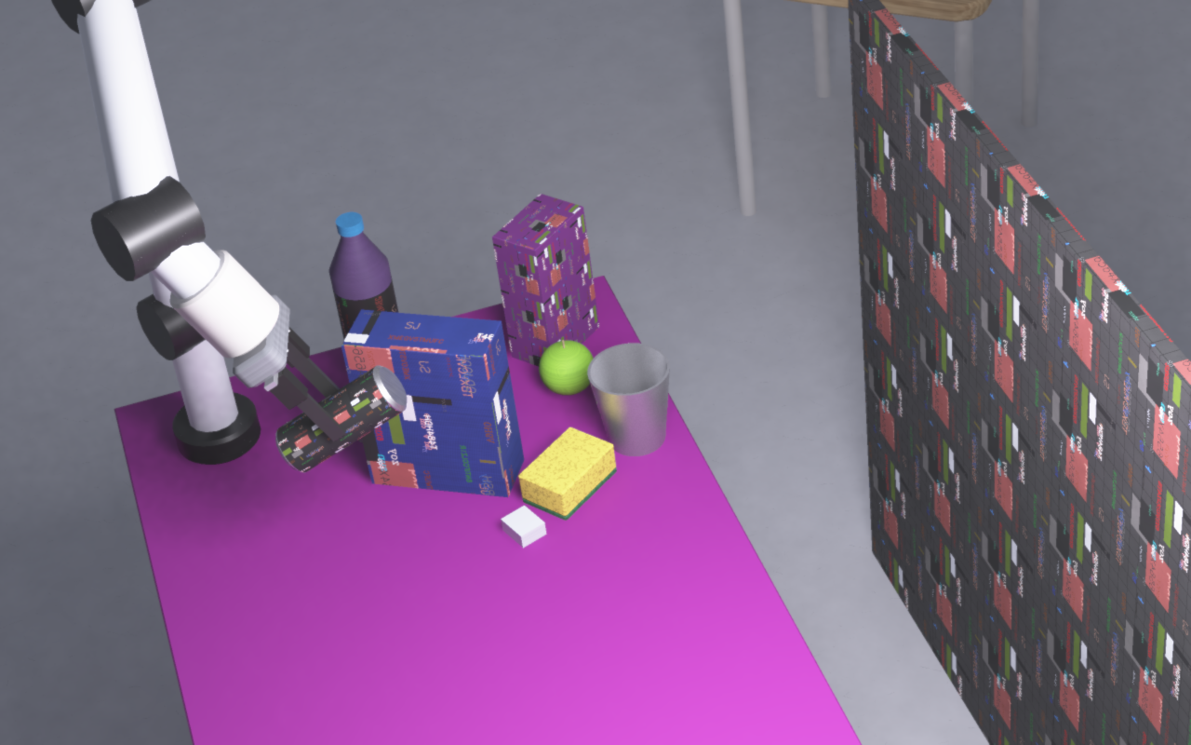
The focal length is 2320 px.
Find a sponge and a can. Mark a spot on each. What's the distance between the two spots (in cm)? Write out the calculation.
Sponge: pixel (568, 473), depth ≈ 249.0 cm
Can: pixel (349, 412), depth ≈ 231.8 cm
Difference in the image plane ≈ 22.7 cm
Depth difference = 249.0 − 231.8 = 17.2 cm
Distance = √(difference in the image plane² + depth difference²) = √(22.7² + 17.2²) = 28.5 cm
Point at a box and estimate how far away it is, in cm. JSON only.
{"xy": [444, 404], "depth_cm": 246.5}
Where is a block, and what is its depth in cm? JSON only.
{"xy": [523, 526], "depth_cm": 246.7}
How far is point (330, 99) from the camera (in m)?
4.372
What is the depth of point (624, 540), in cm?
245.7
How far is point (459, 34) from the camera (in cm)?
450.7
